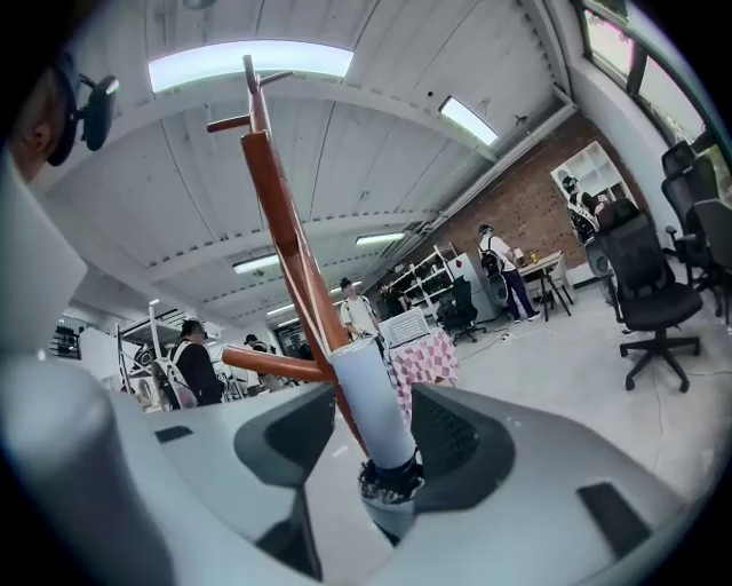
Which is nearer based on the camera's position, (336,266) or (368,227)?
(368,227)

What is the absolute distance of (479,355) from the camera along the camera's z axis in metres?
2.068

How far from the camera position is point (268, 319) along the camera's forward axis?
525.7 centimetres

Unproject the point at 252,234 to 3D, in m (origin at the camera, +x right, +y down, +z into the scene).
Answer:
(-1.755, -0.943, 2.228)

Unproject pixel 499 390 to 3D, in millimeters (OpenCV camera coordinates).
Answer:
(1165, 843, 1223)

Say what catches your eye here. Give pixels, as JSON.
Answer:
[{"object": "umbrella", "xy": [368, 412]}]

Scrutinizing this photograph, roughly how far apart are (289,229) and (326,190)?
8.276ft

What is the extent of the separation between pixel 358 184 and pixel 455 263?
250.4cm

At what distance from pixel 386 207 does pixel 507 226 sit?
2456 millimetres

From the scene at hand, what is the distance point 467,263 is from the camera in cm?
322.7

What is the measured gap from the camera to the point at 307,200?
2.190m

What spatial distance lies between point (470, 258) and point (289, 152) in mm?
3503

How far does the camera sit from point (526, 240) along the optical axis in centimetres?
252.5

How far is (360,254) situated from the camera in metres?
4.814

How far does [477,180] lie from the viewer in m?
2.699

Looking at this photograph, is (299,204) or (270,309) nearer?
(299,204)

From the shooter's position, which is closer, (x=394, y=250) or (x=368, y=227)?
(x=368, y=227)

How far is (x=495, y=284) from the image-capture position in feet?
7.744
